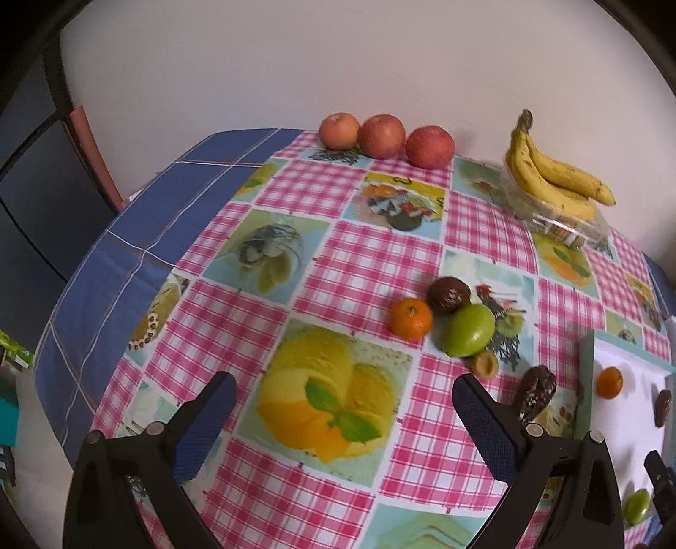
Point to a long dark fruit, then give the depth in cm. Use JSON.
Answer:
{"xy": [536, 392], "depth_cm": 15.9}

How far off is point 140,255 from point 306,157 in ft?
1.010

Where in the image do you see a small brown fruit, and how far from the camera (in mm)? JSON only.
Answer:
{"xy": [485, 363], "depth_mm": 185}

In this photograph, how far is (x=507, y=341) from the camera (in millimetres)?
213

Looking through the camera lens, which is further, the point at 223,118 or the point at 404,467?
the point at 223,118

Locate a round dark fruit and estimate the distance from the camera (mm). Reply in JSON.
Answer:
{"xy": [448, 294], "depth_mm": 210}

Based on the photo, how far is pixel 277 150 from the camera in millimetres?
406

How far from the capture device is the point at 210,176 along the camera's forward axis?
38.8cm

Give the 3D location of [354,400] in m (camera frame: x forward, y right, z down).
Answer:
(0.195, 0.010, 0.083)

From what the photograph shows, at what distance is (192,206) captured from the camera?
1.126 feet

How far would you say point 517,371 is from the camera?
196 millimetres

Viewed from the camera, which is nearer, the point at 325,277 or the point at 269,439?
the point at 269,439

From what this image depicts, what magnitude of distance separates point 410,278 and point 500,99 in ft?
1.212

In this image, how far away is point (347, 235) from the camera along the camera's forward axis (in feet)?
0.938

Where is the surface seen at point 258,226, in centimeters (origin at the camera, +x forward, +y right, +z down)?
(30.3, -10.4, -8.8)

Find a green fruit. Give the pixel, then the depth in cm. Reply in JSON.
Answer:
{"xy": [469, 330], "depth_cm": 18.9}

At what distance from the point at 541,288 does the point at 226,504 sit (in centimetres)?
38.2

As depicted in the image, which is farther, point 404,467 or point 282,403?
point 282,403

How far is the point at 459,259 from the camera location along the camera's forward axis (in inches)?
10.25

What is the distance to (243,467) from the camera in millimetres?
165

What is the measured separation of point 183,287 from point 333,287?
17.5 centimetres
